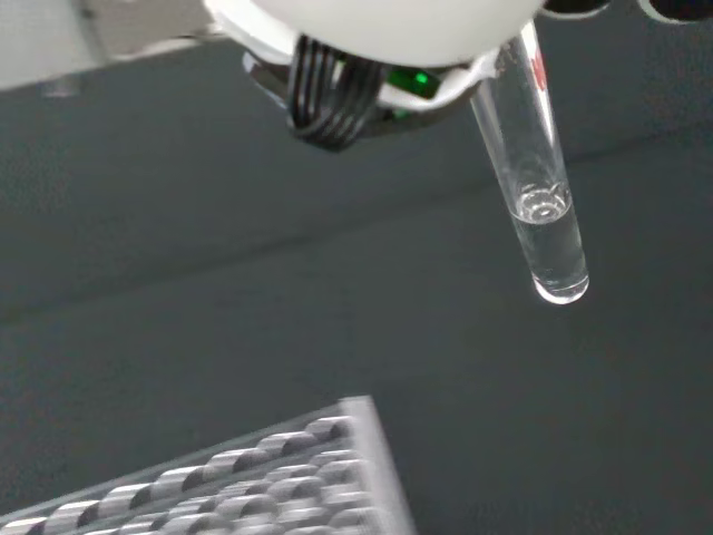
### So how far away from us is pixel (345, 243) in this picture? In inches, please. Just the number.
20.9

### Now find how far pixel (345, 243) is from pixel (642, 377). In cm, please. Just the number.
23.0

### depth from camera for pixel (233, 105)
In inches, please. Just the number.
26.2

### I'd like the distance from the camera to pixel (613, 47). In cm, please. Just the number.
69.7

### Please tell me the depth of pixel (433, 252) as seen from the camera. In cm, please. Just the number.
52.0

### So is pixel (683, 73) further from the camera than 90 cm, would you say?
no

